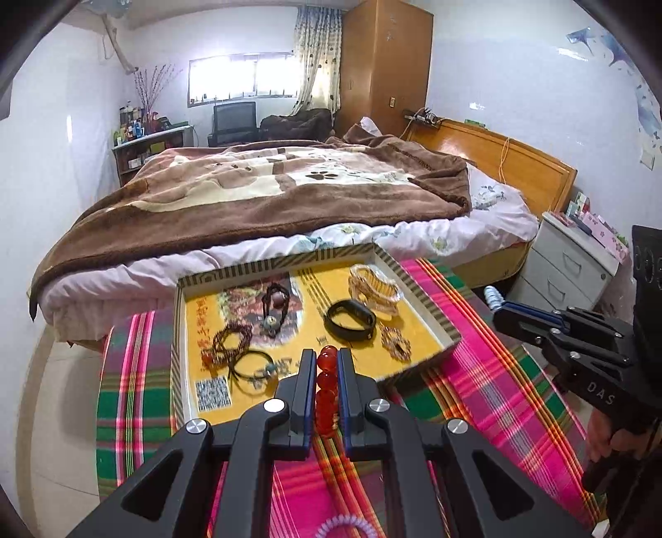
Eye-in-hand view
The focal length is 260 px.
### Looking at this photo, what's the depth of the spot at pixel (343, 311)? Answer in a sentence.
The spot at pixel (343, 311) appears at a camera distance of 342 mm.

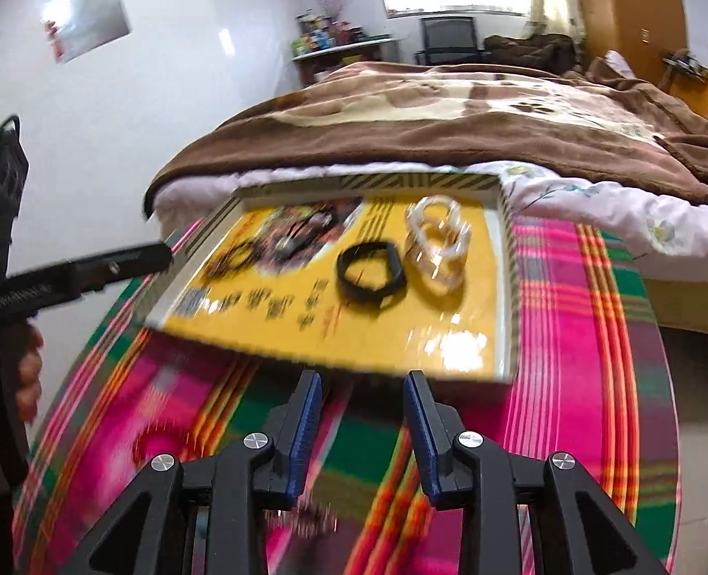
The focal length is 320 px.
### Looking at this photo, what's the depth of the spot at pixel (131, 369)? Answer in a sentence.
The spot at pixel (131, 369) appears at a camera distance of 248 mm.

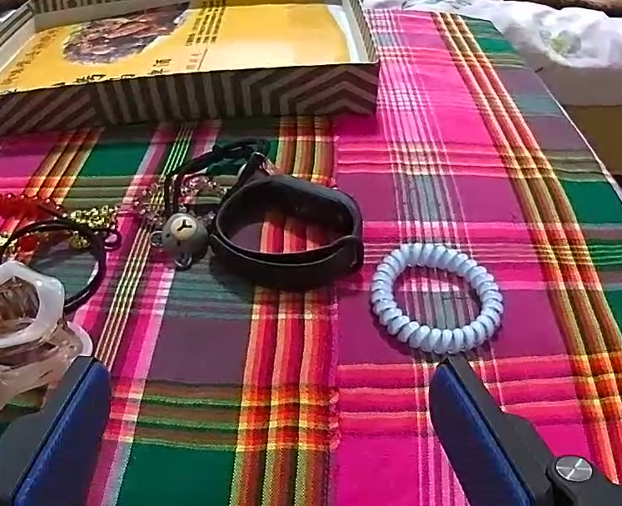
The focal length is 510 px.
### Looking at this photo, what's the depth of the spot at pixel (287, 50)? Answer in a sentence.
The spot at pixel (287, 50) appears at a camera distance of 369 mm.

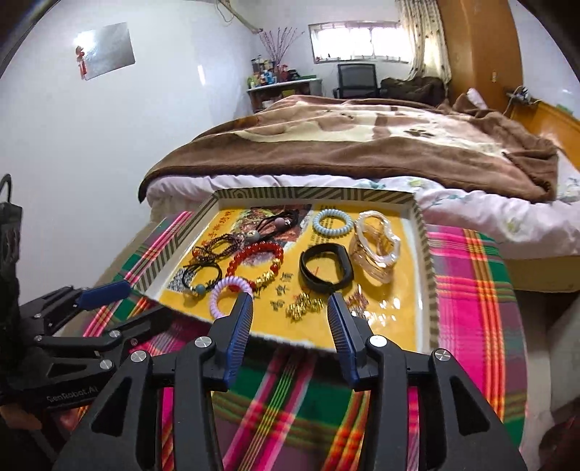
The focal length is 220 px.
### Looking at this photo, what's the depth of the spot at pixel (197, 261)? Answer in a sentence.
The spot at pixel (197, 261) appears at a camera distance of 283 mm.

